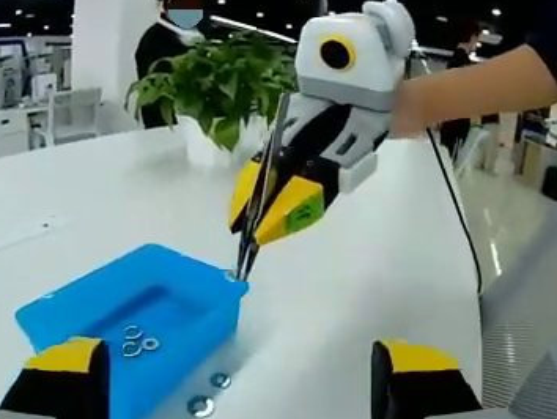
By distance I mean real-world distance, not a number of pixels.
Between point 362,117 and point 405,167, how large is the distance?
2.887 feet

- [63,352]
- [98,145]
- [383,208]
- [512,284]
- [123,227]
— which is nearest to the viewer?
[63,352]

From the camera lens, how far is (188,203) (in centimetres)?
57.0

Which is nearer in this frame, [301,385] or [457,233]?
[301,385]

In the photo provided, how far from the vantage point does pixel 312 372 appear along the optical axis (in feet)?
0.84

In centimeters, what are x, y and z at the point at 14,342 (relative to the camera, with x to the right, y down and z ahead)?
(-23.3, 12.6, 21.2)

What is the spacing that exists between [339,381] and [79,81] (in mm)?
3928

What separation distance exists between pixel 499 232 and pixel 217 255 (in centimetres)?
332.9

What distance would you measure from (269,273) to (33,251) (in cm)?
31.8

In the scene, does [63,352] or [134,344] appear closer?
[63,352]

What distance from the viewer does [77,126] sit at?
2314mm

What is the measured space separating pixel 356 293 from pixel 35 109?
2.79 m

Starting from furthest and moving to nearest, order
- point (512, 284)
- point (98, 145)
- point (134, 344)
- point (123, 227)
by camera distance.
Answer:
point (98, 145) > point (123, 227) > point (512, 284) > point (134, 344)

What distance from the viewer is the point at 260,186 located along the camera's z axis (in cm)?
20.7

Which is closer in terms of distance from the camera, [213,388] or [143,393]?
[143,393]

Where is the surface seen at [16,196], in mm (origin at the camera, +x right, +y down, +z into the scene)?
(-516, -21, 509)

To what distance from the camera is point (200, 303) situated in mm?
312

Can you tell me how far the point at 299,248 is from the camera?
18.34 inches

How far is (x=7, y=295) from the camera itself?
264 millimetres

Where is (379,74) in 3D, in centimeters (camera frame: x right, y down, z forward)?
(7.3, -9.2, 21.2)

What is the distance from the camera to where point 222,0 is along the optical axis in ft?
15.01

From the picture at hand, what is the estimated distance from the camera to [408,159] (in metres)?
1.16

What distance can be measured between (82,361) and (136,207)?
0.49 m
